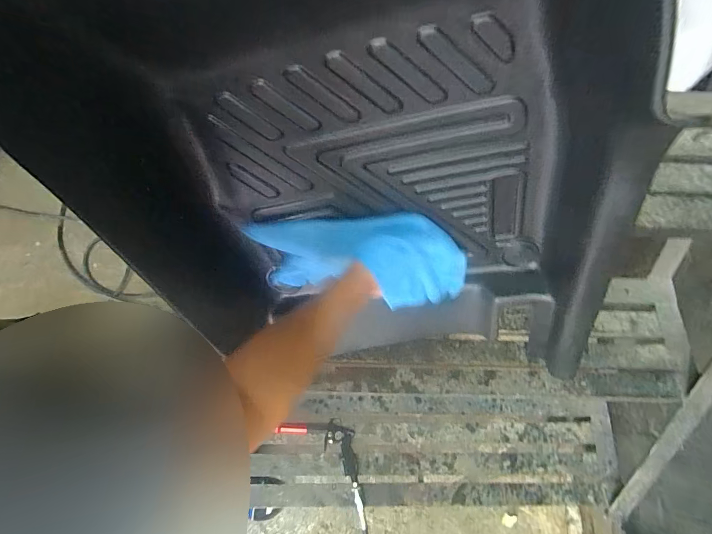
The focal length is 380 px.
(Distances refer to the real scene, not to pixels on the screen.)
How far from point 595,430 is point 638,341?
0.337 metres

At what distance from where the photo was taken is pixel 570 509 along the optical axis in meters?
1.153

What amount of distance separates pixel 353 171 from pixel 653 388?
2.487ft

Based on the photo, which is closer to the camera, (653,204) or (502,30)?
(502,30)

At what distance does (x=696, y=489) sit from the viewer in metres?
0.932

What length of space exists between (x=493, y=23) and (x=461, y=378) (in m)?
0.599

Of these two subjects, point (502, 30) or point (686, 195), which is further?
point (686, 195)

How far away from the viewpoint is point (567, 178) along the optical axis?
0.483 metres

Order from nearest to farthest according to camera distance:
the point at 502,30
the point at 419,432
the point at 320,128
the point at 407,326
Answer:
the point at 502,30 < the point at 320,128 < the point at 407,326 < the point at 419,432

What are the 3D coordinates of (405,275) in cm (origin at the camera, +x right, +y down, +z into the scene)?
(7.4, 1.3, 57.4)

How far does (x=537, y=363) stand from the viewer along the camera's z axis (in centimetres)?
77.3

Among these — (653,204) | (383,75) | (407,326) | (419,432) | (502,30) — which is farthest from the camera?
(419,432)

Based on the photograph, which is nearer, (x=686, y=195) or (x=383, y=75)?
(x=383, y=75)

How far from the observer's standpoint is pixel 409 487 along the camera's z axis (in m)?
0.924

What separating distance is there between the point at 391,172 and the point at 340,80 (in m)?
0.134

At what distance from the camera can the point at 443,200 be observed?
0.542m

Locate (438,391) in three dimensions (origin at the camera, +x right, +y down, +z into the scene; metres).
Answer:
(0.159, 0.242, 0.736)

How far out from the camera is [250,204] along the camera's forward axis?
56.1 centimetres

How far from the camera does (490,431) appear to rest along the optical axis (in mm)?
985

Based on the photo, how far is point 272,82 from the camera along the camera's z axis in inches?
16.93

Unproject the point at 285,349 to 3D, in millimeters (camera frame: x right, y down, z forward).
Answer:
(-78, 91, 422)

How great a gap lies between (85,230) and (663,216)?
5.357 feet

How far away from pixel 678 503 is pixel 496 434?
498 millimetres
